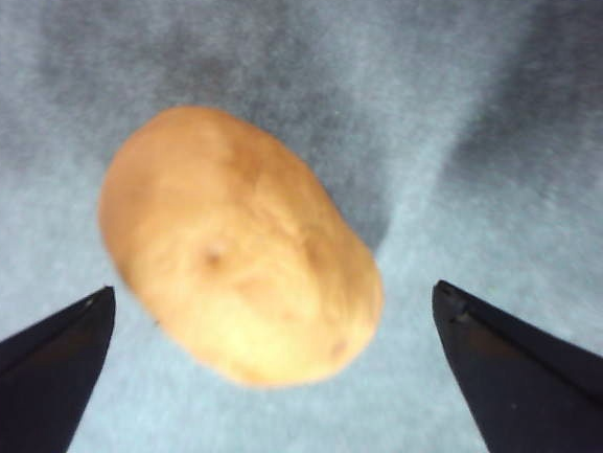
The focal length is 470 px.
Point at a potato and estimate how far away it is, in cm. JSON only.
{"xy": [237, 248], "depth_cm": 11.3}
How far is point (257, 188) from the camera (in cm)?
11.6
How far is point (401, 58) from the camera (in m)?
0.152
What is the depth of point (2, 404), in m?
0.084
